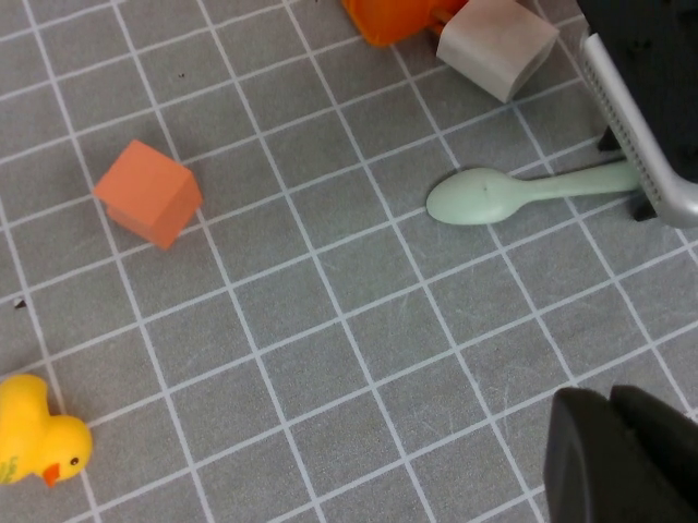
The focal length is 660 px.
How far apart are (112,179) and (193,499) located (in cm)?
16.9

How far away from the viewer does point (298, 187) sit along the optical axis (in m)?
0.395

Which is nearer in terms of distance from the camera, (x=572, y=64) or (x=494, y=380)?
(x=494, y=380)

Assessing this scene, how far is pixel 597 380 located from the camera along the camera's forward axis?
1.187 ft

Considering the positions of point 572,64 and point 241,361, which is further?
point 572,64

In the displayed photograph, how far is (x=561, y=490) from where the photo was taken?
0.104 metres

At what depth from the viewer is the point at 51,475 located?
0.303 m

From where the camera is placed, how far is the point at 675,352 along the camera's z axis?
36.8cm

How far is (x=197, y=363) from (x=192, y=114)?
154 mm

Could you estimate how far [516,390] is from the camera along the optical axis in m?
0.359

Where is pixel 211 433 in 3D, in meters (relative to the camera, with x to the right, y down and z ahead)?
(-0.071, 0.085, 0.348)

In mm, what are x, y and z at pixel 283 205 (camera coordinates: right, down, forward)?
(-37, -40, 391)

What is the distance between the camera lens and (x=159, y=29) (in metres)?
0.419

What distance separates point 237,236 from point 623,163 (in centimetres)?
23.7

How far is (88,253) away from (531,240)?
25.4 centimetres

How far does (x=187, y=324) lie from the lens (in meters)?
0.364

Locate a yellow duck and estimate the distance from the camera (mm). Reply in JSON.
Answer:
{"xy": [38, 441], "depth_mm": 297}
